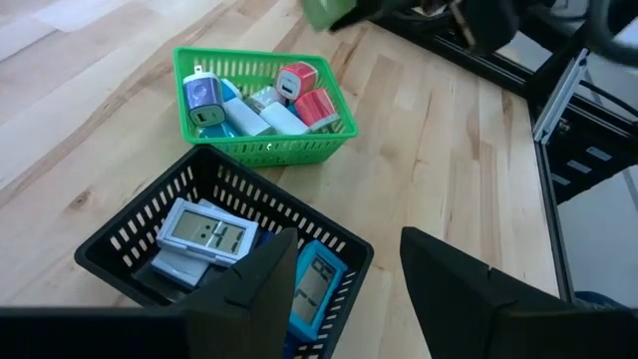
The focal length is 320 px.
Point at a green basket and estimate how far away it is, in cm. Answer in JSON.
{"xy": [249, 68], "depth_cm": 32.5}
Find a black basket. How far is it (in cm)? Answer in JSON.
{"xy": [206, 176], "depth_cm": 25.8}
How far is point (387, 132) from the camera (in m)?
0.404
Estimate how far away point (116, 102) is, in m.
0.304
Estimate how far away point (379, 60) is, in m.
0.491
